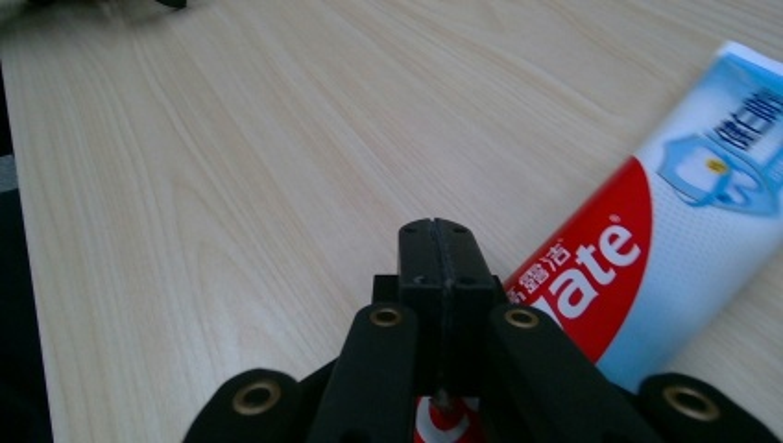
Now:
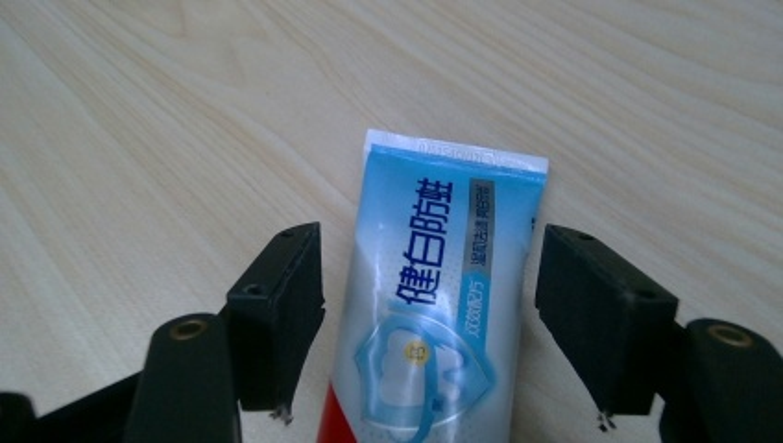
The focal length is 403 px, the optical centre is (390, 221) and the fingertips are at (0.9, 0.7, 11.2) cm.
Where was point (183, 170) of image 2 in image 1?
[457, 84]
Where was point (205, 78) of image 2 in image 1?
[469, 26]
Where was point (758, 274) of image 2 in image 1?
out of view
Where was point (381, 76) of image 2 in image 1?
[624, 26]
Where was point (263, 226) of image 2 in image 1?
[529, 122]
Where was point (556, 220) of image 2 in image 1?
out of view
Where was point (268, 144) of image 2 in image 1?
[527, 69]
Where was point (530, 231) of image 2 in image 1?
out of view
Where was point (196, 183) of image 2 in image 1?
[468, 93]
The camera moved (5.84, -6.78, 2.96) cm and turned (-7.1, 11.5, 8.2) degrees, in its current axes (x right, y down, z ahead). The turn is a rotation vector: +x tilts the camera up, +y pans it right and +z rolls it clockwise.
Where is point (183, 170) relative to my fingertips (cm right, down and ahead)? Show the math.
In image 1: (457, 84)
Lens distortion: small
Without the rotation = (457, 84) rotated by (7.1, -11.5, -8.2) degrees = (352, 24)
Shift in x = 352 - 183 = 169 px
Pixels from centre = 352 - 390 = -38 px
Depth = (focal length * move right - pixels from centre * move ahead) / shift = (403 * 5.84 - (-38) * 2.96) / 169 = (2353.52 - (-112.48)) / 169 = 2466 / 169 = 14.6 cm
Right of the camera = (x - centre x) * depth / focal length = (183 - 390) * 14.6 / 403 = -7.5 cm
Down from the camera = (y - centre y) * depth / focal length = (170 - 221) * 14.6 / 403 = -1.8 cm
Offset = (right, down, depth) - fingertips = (-7.5, -1.8, 14.6) - (0.9, 0.7, 11.2) = (-8.4, -2.5, 3.4) cm
If I closed now, would that point be between the fingertips? no
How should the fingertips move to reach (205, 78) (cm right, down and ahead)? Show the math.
In image 1: (469, 26)
Lens distortion: small
Without the rotation = (469, 26) rotated by (7.1, -11.5, -8.2) degrees = (356, -41)
Shift in x = 356 - 205 = 151 px
Pixels from centre = 356 - 390 = -34 px
Depth = (focal length * move right - pixels from centre * move ahead) / shift = (403 * 5.84 - (-34) * 2.96) / 151 = (2353.52 - (-100.64)) / 151 = 2454.16 / 151 = 16.3 cm
Right of the camera = (x - centre x) * depth / focal length = (205 - 390) * 16.3 / 403 = -7.5 cm
Down from the camera = (y - centre y) * depth / focal length = (78 - 221) * 16.3 / 403 = -5.8 cm
Offset = (right, down, depth) - fingertips = (-7.5, -5.8, 16.3) - (0.9, 0.7, 11.2) = (-8.4, -6.5, 5.1) cm
If I closed now, would that point be between the fingertips? no
